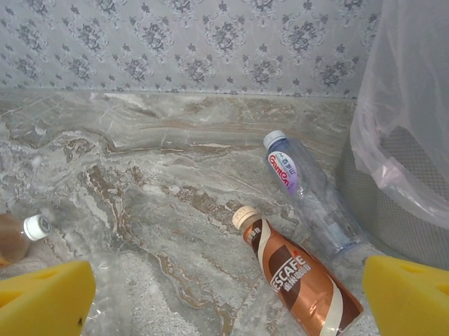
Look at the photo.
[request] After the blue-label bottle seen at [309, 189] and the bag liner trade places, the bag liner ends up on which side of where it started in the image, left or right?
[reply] left
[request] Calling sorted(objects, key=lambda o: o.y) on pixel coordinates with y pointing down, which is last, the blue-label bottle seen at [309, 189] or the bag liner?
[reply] the blue-label bottle
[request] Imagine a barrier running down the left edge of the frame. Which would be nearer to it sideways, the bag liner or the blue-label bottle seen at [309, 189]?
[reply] the blue-label bottle
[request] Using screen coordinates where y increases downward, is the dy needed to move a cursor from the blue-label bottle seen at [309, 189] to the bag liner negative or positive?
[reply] negative
